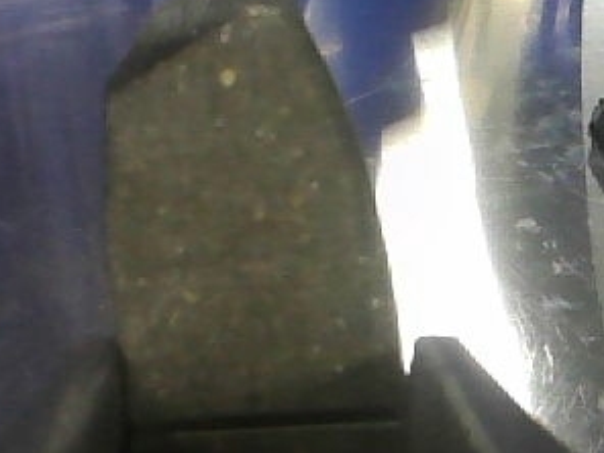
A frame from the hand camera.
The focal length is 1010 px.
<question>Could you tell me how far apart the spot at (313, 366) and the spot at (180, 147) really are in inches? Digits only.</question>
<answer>1.1</answer>
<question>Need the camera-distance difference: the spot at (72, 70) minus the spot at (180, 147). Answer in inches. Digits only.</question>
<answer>14.5</answer>
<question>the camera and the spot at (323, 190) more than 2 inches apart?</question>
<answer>Yes.</answer>
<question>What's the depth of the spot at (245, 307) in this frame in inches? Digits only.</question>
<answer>4.4</answer>
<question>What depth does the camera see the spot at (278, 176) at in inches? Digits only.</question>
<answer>4.5</answer>
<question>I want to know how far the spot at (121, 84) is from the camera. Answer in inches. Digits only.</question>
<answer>4.7</answer>
